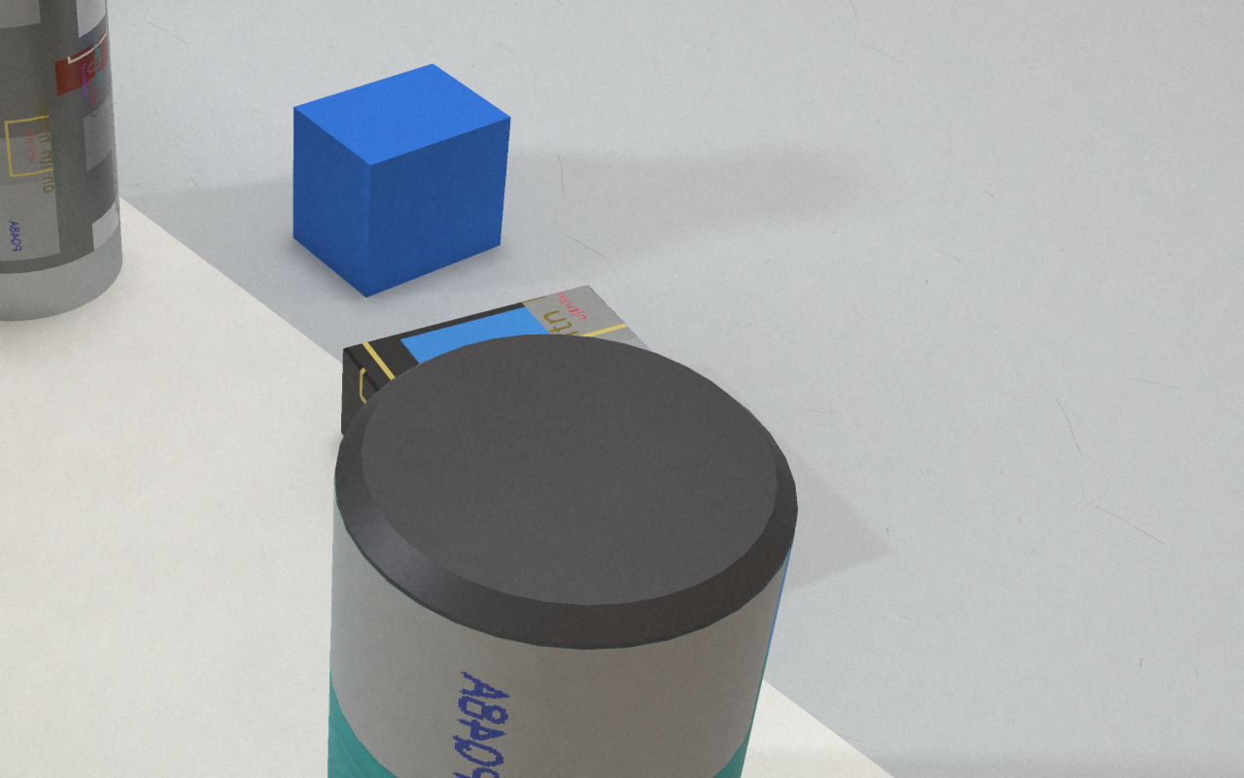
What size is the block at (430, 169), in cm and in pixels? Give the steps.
Actual size ≈ 6.3 cm
Edges: (292, 213), (508, 146)
Apparent size = √((508 - 292)² + (213 - 146)²) = 226 px
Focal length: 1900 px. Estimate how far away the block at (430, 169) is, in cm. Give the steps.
Distance = focal length · actual size / apparent size = 1900 · 6.3 / 226 = 53.0 cm
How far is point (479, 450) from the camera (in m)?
0.301
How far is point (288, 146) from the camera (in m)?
0.577
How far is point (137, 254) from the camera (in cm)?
52.2
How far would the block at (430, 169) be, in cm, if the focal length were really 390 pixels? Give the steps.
Distance = focal length · actual size / apparent size = 390 · 6.3 / 226 = 10.9 cm
